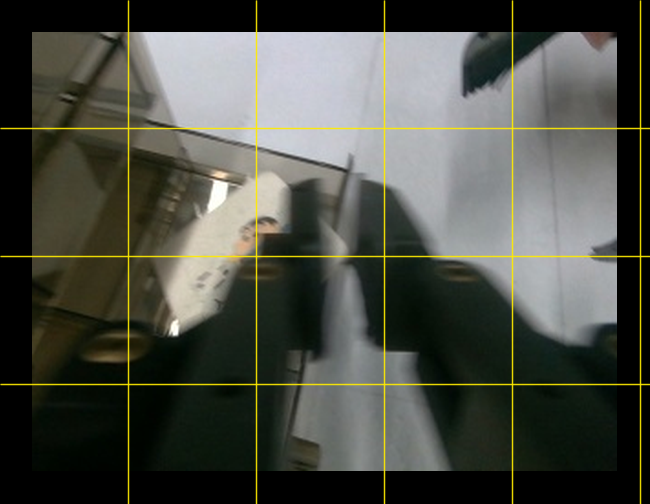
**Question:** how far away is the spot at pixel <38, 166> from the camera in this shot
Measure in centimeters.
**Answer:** Roughly 9.5 cm

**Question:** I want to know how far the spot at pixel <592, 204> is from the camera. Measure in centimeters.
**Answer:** Roughly 19.1 cm

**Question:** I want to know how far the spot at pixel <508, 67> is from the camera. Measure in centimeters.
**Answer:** Roughly 14.9 cm

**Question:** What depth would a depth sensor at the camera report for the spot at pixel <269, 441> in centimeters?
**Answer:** Roughly 4.8 cm

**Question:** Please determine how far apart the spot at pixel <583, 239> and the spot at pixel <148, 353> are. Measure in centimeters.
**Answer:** Roughly 18.9 cm

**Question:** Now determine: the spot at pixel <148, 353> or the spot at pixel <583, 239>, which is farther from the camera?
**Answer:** The spot at pixel <583, 239>

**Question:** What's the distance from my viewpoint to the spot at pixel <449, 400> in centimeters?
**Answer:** Roughly 6.8 cm

